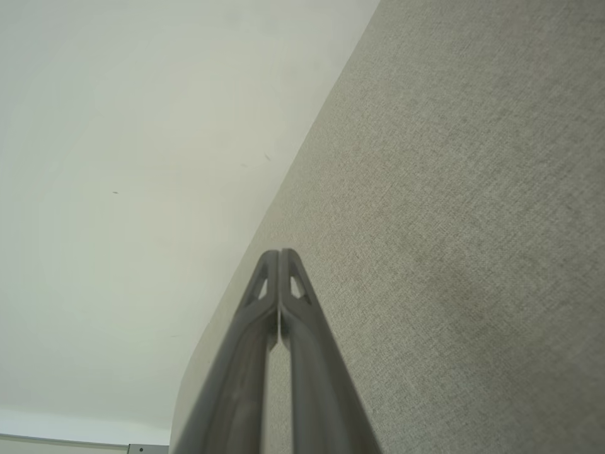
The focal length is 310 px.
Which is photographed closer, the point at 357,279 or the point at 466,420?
the point at 466,420

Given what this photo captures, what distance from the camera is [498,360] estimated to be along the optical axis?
137 millimetres

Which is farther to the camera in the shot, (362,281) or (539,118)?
(362,281)

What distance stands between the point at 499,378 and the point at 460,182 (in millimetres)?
110

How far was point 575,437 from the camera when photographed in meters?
0.106

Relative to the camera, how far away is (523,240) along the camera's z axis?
14.6cm

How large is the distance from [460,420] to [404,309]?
65mm

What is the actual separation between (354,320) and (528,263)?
11.9cm

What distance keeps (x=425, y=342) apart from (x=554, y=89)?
0.474 ft

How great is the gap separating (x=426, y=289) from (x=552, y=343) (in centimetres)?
6.7

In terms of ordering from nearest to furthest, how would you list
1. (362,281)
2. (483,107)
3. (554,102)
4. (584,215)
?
(584,215), (554,102), (483,107), (362,281)

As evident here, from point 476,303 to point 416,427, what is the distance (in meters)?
0.073

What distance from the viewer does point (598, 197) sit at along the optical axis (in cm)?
12.7

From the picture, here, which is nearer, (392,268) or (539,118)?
(539,118)

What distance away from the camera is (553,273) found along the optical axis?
0.131 m

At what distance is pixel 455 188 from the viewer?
192mm

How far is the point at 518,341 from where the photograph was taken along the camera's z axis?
5.25 inches

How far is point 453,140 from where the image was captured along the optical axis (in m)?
0.207

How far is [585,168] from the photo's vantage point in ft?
0.441

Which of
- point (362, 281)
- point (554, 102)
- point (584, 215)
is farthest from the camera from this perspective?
point (362, 281)

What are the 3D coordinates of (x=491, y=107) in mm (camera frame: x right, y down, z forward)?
(112, -71, 191)

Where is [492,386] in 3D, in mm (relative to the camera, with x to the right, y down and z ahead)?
(85, 72, 135)

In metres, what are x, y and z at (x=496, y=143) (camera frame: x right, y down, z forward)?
(0.107, -0.046, 0.178)
